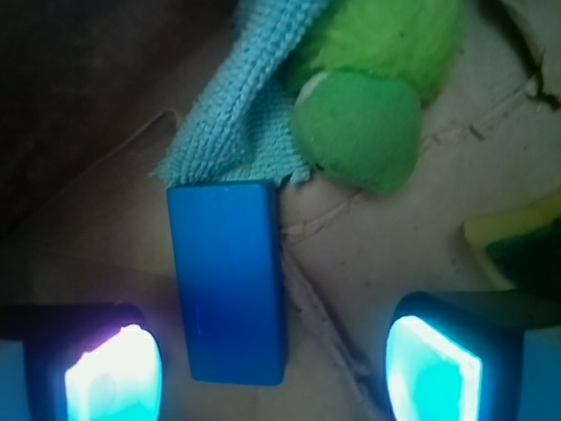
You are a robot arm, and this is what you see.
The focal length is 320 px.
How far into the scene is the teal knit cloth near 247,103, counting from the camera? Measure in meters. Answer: 0.094 m
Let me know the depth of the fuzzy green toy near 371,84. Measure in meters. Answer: 0.094 m
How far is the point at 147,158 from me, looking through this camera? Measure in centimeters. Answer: 14.4 cm
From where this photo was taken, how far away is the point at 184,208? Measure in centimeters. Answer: 11.3 cm
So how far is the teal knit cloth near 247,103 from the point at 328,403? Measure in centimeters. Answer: 12.4 cm
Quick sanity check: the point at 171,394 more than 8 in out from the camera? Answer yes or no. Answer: no
